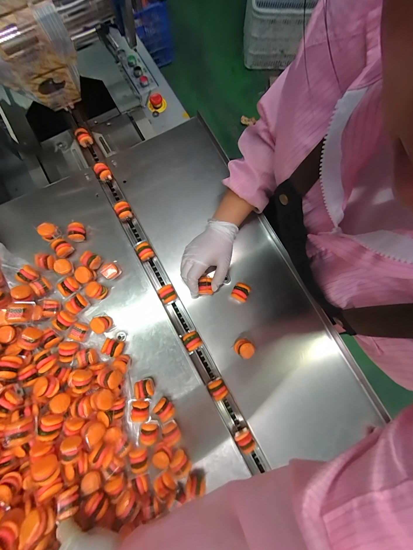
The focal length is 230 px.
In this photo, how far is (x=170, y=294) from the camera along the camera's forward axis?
1.465 ft

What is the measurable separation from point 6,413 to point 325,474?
438mm

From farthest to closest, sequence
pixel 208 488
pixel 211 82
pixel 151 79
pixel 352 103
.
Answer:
pixel 211 82
pixel 151 79
pixel 208 488
pixel 352 103

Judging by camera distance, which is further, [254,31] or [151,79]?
[254,31]

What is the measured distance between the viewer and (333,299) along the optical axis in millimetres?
262

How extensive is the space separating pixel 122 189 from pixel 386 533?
0.571 m

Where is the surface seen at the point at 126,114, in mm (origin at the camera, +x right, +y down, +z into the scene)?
(-190, -380, 536)

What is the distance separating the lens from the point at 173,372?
42.3 centimetres

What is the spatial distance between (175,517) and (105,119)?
0.730 meters

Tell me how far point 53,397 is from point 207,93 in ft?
6.301

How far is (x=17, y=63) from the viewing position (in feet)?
1.161

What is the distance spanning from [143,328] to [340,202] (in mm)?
379

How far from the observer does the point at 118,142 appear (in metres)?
0.512

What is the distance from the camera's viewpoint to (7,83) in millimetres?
379

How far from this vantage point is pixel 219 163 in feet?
1.658

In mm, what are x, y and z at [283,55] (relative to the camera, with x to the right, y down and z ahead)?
(446, -1274, 1319)

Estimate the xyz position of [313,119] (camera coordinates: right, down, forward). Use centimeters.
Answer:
(11.1, -16.1, 23.5)

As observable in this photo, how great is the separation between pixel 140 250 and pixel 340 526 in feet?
1.451

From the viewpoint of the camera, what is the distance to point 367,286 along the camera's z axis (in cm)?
23.0

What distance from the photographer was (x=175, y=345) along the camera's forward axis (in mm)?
435

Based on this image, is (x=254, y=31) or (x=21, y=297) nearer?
(x=21, y=297)

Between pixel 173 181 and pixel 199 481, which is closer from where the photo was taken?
pixel 199 481

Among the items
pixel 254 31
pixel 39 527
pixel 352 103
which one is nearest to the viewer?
pixel 352 103
